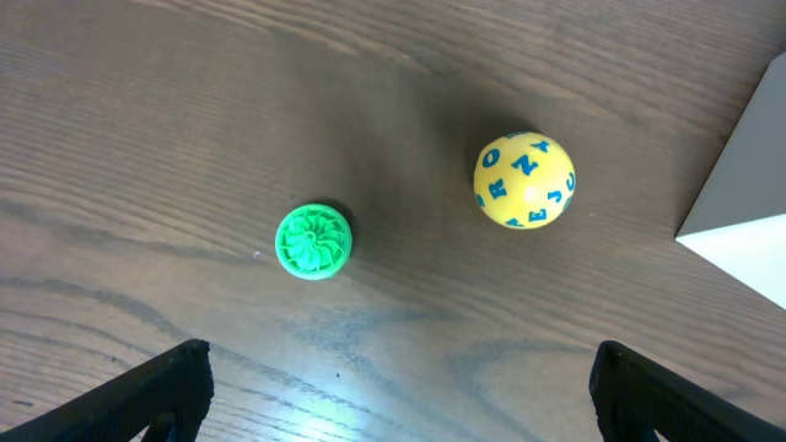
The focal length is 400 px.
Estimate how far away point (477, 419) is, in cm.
27.5
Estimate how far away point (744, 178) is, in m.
0.26
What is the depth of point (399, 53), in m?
0.33
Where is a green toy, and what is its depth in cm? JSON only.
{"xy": [315, 233], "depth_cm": 26.8}
